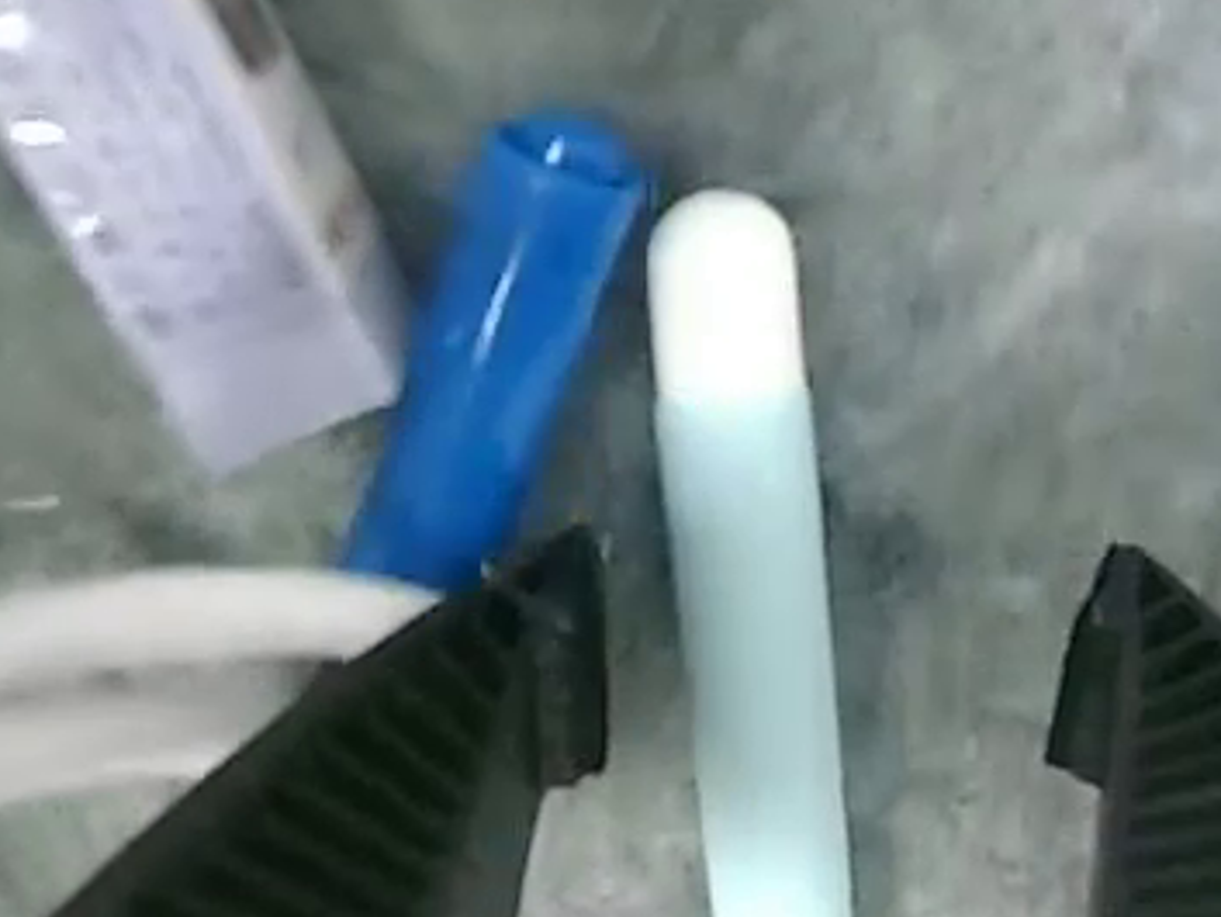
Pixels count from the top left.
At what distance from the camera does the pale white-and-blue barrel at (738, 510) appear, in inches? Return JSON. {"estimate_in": 4.7}
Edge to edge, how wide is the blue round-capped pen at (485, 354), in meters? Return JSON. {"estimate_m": 0.012}
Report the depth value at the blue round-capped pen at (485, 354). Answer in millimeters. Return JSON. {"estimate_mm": 113}
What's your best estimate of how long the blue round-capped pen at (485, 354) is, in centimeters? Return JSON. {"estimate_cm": 3.7}
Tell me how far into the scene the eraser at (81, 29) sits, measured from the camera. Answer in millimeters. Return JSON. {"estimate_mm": 100}
